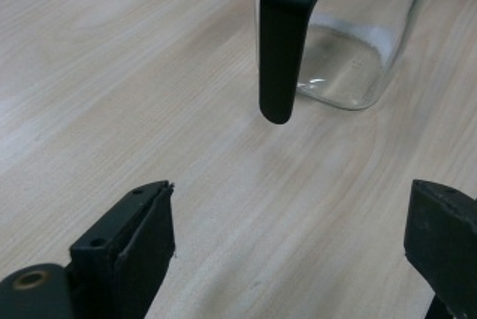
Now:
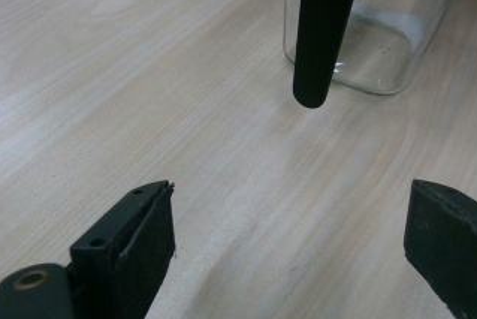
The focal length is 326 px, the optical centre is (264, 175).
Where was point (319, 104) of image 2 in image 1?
[284, 120]
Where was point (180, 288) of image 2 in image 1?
hidden
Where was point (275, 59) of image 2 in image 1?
[250, 73]
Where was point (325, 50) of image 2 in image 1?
[285, 70]
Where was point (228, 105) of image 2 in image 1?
[200, 119]
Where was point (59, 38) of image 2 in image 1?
[39, 51]
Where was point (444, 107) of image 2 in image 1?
[413, 121]
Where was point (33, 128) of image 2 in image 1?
[9, 141]
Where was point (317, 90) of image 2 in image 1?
[281, 107]
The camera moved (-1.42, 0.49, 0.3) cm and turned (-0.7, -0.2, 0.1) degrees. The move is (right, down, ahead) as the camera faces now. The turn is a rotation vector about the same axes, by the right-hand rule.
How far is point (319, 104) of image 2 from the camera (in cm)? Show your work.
In image 1: (284, 120)
Lens distortion: small
Without the rotation = (284, 120) rotated by (0.7, 0.2, -0.1) degrees = (285, 116)
Shift in x = 285 − 319 = -34 px
Pixels from centre = 285 − 264 = 21 px
Depth = (focal length × move right − pixels from centre × move ahead) ÷ shift = (326 × (-1.42) − 21 × 0.3) ÷ (-34) = (-462.92 − 6.3) ÷ (-34) = -469.22 ÷ (-34) = 13.8 cm
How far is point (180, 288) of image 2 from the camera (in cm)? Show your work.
In image 1: hidden, so can't triangulate
Depth by eye ≈ 12.4 cm
